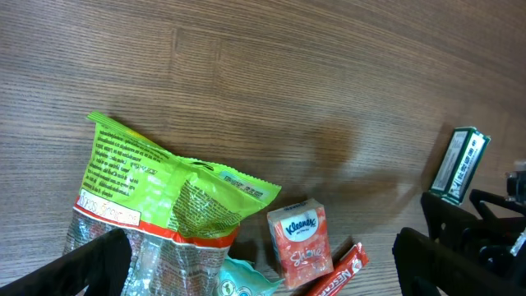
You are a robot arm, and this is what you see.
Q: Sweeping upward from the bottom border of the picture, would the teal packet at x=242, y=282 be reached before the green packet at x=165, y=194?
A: yes
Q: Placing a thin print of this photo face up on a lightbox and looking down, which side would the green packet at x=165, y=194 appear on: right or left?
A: left
